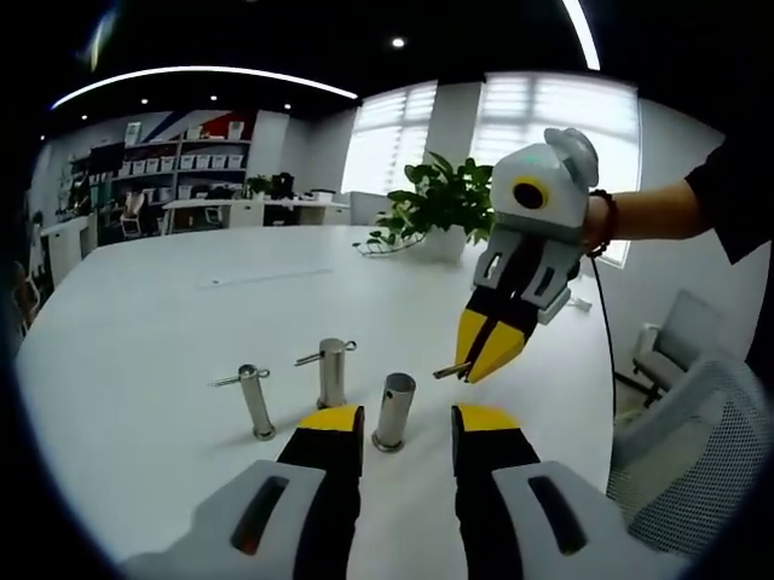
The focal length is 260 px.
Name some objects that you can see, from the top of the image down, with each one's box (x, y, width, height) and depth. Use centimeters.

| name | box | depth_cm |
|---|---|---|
| white storage box | [229, 121, 15, 19] | 354.6 |
| green potted plant | [359, 152, 136, 110] | 73.2 |
| white storage box | [227, 155, 17, 14] | 385.9 |
| white storage box | [196, 155, 16, 14] | 330.6 |
| white storage box | [212, 155, 15, 14] | 357.3 |
| gray office chair | [350, 191, 42, 35] | 172.3 |
| white desk | [162, 198, 188, 36] | 348.6 |

